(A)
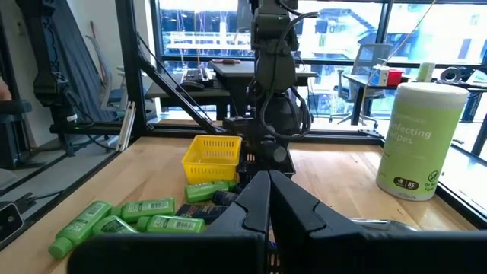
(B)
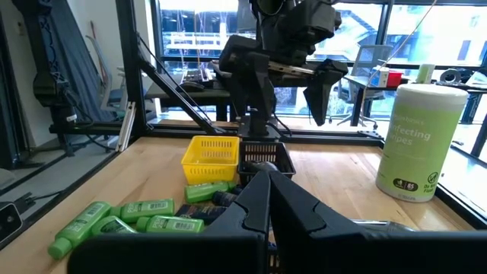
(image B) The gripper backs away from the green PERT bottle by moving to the right.
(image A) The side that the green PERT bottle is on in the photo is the left.
